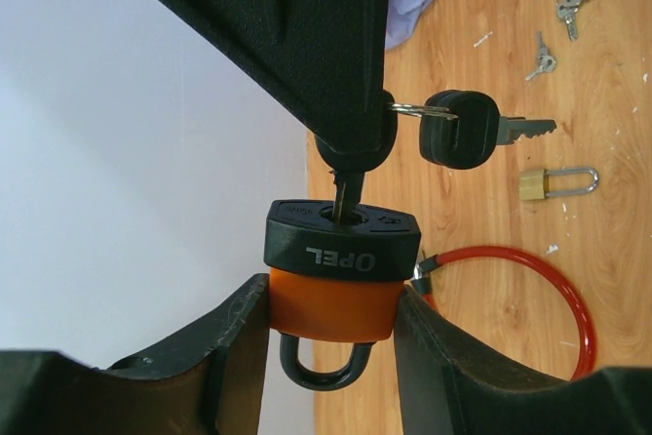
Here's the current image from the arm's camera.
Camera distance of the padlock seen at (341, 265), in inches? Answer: approximately 4.8 in
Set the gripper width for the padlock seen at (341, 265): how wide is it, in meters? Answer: approximately 0.042 m
